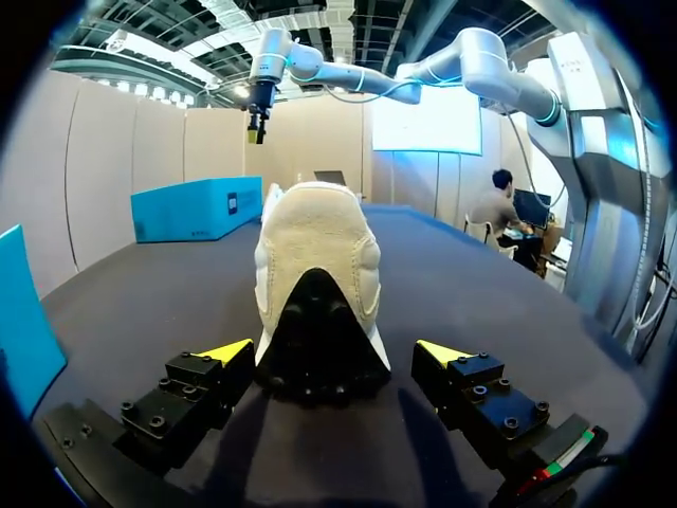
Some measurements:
[request] What's the depth of the surface at (419, 354) in this frame?
Options: 5.5 centimetres | 10.2 centimetres | 3.0 centimetres | 1.6 centimetres
[reply] 10.2 centimetres
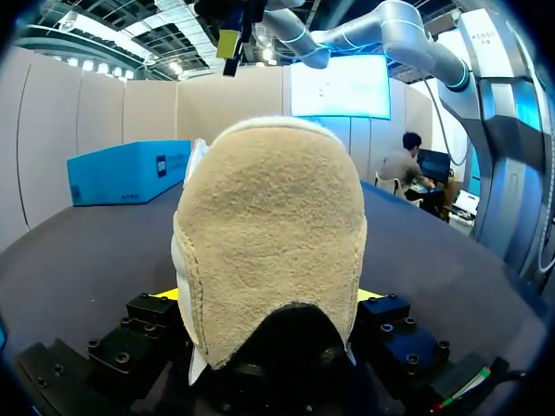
[request] What's the depth of the surface at (301, 102) in this frame?
Options: 184.9 centimetres | 74.8 centimetres | 290.8 centimetres | 117.6 centimetres
[reply] 184.9 centimetres
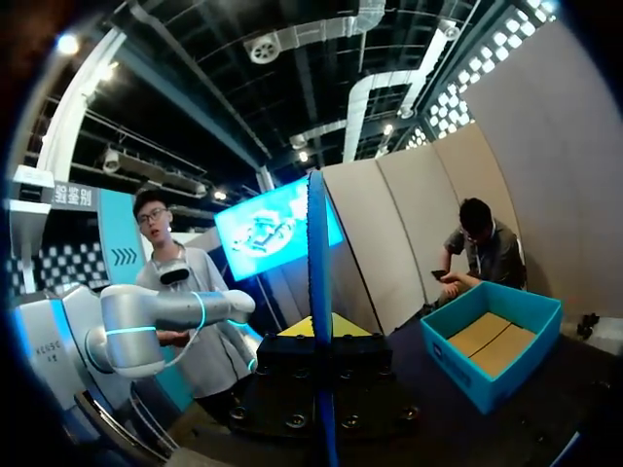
[request] What's the depth of the surface at (173, 177) in this frame?
Options: 380.7 centimetres | 226.1 centimetres
[reply] 380.7 centimetres
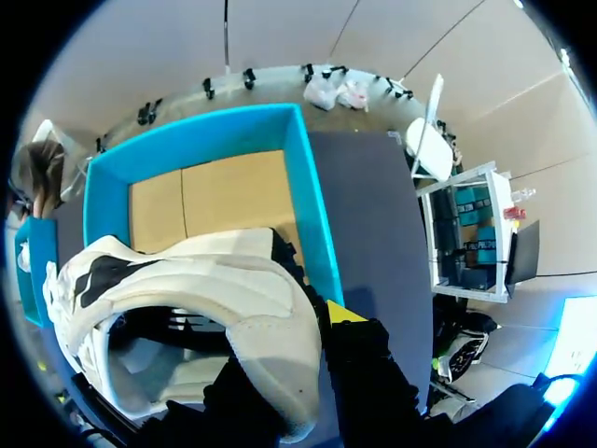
[request] What's the depth of the surface at (473, 203) in this frame?
Options: 91.6 centimetres | 165.8 centimetres
[reply] 91.6 centimetres
